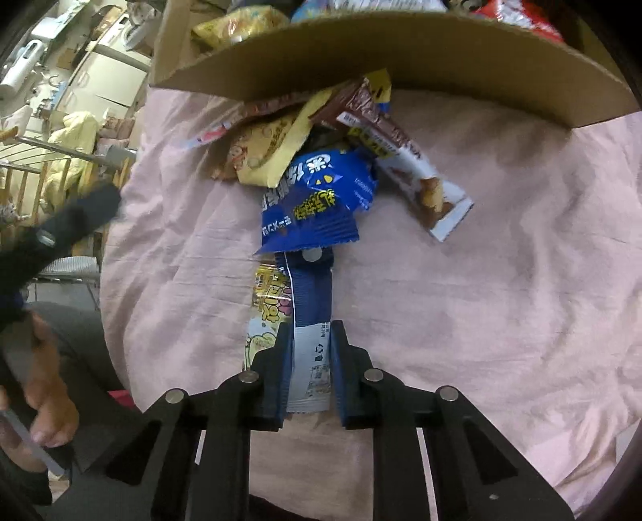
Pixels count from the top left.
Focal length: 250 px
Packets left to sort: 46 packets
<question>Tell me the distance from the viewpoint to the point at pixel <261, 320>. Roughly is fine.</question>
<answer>approx. 124 mm</answer>
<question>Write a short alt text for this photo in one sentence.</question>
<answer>Black gripper jaws reach toward wrapped snacks on a pink cloth beside an open cardboard box.</answer>
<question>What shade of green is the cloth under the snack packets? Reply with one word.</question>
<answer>Pink</answer>
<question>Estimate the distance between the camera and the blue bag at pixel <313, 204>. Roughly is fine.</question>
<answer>approx. 100 mm</answer>
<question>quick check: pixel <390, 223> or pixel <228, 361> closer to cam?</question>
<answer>pixel <390, 223></answer>
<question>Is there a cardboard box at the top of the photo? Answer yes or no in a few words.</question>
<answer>Yes, there is.</answer>
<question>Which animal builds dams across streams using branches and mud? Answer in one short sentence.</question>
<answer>Beavers build dams using branches and mud.</answer>
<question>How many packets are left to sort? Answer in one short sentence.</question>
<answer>There are 46 packets left to sort.</answer>
